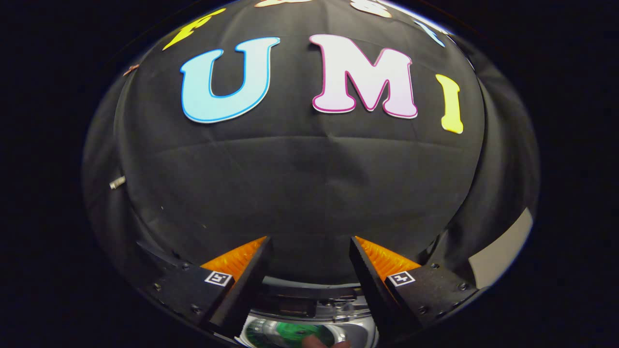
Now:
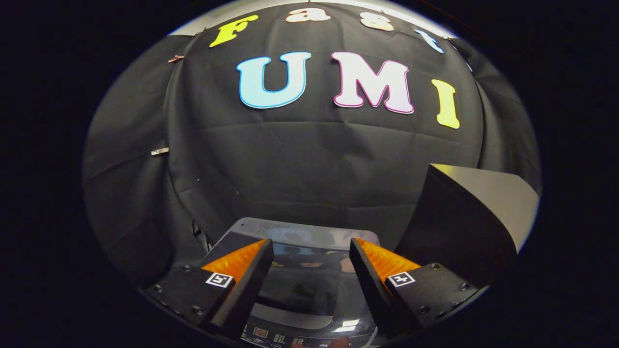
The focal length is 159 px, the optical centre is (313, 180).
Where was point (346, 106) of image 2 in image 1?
[330, 112]
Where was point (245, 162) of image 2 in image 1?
[203, 194]
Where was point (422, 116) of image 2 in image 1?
[425, 120]
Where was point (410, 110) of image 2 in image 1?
[413, 113]
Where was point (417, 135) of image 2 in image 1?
[419, 144]
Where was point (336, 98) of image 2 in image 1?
[316, 100]
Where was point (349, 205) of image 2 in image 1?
[337, 233]
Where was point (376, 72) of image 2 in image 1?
[372, 62]
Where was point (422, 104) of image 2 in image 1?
[426, 105]
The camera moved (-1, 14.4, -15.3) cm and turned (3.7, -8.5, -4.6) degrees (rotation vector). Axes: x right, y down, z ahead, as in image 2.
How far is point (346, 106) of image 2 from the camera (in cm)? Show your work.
Same point in image 1: (330, 112)
Lens distortion: too large to triangulate
Depth ≈ 52.2 cm
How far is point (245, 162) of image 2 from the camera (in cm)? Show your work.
Same point in image 1: (203, 194)
Lens distortion: too large to triangulate
Depth ≈ 62.7 cm
